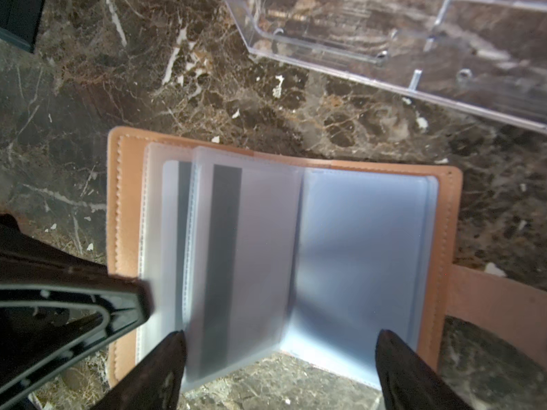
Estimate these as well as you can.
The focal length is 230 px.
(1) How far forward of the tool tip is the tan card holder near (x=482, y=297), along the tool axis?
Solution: 1.3 cm from the fingertips.
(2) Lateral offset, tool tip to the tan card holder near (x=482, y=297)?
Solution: About 9.2 cm to the right.
